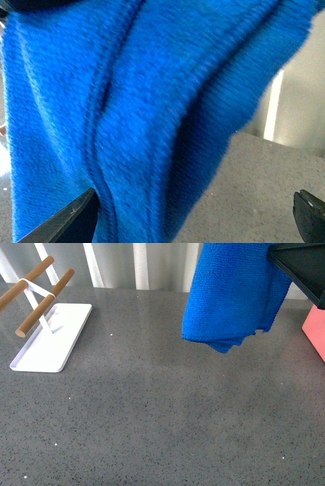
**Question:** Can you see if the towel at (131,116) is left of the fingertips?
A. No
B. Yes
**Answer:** B

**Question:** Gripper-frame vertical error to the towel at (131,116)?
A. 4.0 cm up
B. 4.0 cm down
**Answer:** A

